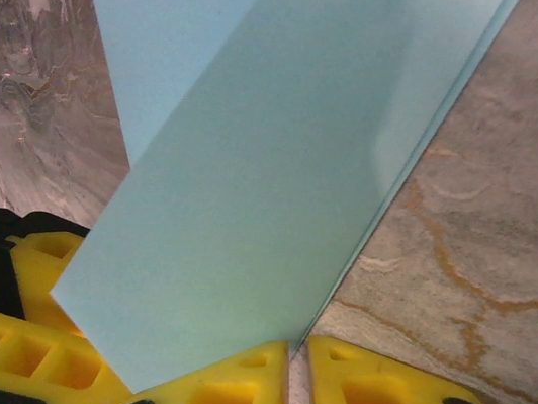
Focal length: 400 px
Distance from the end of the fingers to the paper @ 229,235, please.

Roughly 3.3 centimeters.

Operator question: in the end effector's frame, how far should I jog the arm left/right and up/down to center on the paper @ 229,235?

Left 1.6 centimeters, up 2.8 centimeters.

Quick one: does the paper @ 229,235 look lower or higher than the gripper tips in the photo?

Higher.

